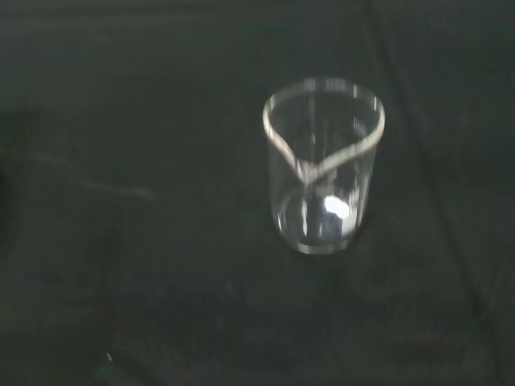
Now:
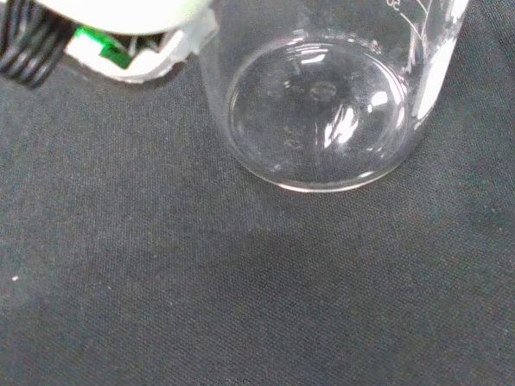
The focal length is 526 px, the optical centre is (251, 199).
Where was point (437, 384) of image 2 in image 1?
[408, 339]
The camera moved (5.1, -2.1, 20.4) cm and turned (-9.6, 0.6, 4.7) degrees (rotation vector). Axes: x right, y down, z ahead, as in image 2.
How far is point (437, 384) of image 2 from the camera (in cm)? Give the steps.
Match in image 1: (408, 339)
Lens distortion: small
With the camera's turn undone = (408, 339) rotated by (9.6, -0.6, -4.7) degrees = (405, 235)
Parallax in y = 235 − 384 = -149 px
Pixels from centre = 235 − 199 = 36 px
Depth = (focal length × move down − pixels from centre × move ahead) / parallax = (526 × (-2.1) − 36 × 20.4) / (-149) = (-1104.6 − 734.4) / (-149) = -1839 / (-149) = 12.3 cm
